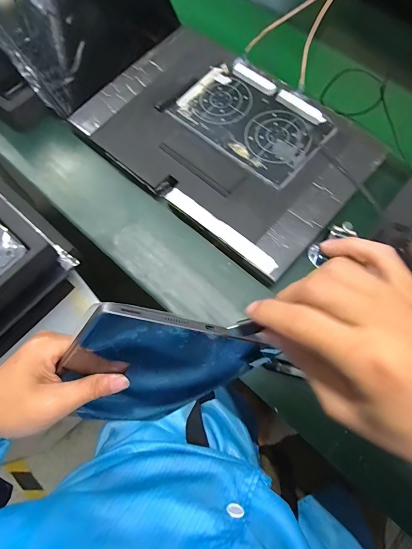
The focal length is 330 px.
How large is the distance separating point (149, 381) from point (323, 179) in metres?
0.364

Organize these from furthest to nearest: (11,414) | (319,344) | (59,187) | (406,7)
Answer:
(406,7), (59,187), (11,414), (319,344)

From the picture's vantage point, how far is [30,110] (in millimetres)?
486

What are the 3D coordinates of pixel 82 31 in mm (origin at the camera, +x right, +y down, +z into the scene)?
(-180, -354, 474)

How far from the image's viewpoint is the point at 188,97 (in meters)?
0.479

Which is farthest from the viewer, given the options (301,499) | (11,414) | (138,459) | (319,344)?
(301,499)

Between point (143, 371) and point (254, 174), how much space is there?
0.311 metres

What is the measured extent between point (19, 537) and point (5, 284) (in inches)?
10.21

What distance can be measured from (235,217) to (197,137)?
0.131 metres

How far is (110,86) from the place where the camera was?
49.4cm

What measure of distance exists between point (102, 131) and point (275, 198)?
10.46 inches

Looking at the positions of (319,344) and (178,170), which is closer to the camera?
(319,344)

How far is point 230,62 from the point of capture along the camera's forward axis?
498mm

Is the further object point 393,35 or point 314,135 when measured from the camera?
point 393,35

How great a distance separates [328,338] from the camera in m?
0.173

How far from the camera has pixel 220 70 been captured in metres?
0.495

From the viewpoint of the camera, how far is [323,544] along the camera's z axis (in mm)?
492

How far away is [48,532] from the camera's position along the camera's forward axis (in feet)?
0.895

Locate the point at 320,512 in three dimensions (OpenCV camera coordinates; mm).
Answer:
(181, 377, 521)

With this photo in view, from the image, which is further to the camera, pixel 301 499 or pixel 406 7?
pixel 406 7

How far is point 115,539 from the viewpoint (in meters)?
0.295

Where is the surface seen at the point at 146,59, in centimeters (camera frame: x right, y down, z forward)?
(-9.3, -33.5, 50.8)

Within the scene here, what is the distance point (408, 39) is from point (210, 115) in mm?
493
